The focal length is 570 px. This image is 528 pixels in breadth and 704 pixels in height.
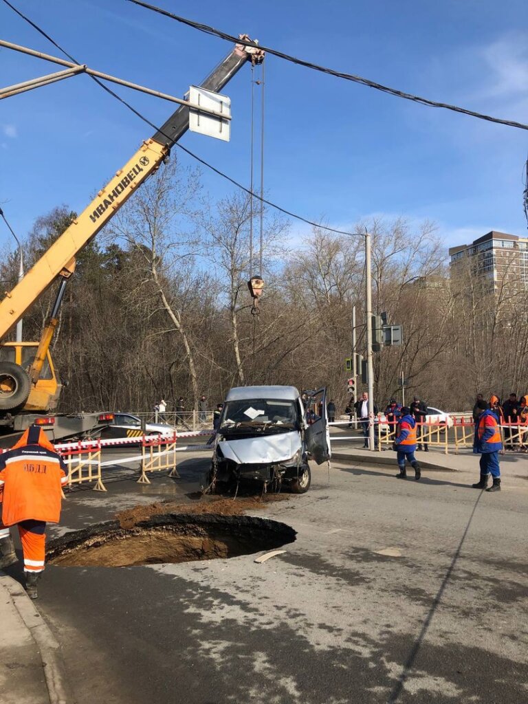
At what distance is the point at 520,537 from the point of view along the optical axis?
7543 millimetres

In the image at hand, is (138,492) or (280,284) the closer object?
(138,492)

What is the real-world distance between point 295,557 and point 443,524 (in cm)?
271

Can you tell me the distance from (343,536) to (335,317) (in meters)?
38.0

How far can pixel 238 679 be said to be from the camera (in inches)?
153

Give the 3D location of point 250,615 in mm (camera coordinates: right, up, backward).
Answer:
(-119, -2344, -5047)

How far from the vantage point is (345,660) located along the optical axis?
412 centimetres

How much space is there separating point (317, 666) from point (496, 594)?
91.8 inches

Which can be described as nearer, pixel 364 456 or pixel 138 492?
pixel 138 492

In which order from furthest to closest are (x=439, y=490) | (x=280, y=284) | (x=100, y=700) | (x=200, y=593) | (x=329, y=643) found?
(x=280, y=284)
(x=439, y=490)
(x=200, y=593)
(x=329, y=643)
(x=100, y=700)

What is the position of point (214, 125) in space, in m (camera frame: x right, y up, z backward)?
(-0.77, 3.56, -8.91)

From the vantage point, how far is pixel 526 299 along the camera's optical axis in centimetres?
4788

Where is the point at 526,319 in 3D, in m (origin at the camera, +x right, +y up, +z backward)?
(22.62, 2.81, -48.84)

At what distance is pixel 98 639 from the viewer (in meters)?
4.70

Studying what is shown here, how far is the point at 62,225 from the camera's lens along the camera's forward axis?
142 feet

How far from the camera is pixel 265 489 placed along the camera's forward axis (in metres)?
10.4

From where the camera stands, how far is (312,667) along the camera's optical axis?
4.02 m

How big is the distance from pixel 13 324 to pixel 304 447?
8.00m

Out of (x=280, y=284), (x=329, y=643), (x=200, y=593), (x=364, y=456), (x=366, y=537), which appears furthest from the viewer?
(x=280, y=284)

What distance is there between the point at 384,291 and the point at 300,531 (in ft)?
128

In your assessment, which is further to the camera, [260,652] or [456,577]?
[456,577]

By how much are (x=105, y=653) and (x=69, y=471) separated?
8.19 meters

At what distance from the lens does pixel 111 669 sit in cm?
415
